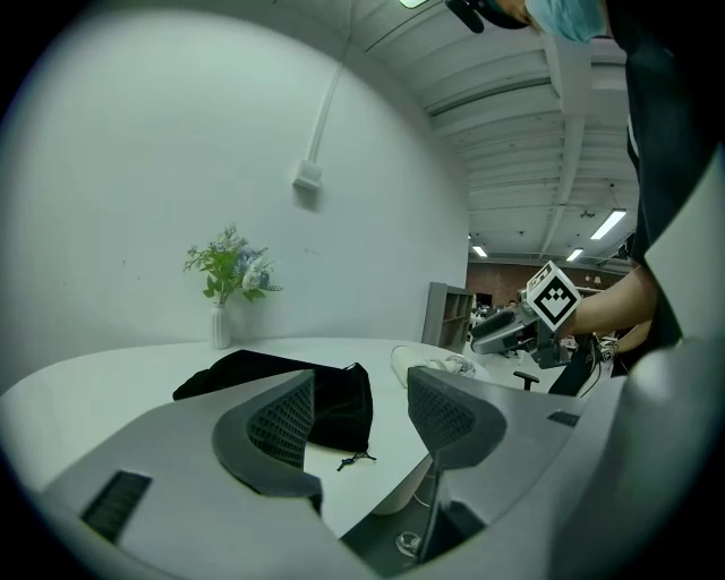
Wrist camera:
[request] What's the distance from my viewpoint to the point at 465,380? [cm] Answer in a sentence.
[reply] The z-distance from the camera to the point at 465,380 is 7.0 cm.
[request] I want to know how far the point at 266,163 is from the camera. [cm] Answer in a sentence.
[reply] The point at 266,163 appears at a camera distance of 46.1 cm.
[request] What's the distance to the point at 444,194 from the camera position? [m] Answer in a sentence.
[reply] From the lens, the point at 444,194 is about 1.339 m away.
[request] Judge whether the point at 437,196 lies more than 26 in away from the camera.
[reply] Yep.
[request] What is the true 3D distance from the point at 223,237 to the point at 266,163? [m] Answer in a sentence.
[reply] The point at 223,237 and the point at 266,163 are 0.339 m apart.
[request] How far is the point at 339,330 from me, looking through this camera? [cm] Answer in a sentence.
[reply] The z-distance from the camera to the point at 339,330 is 74.5 cm.
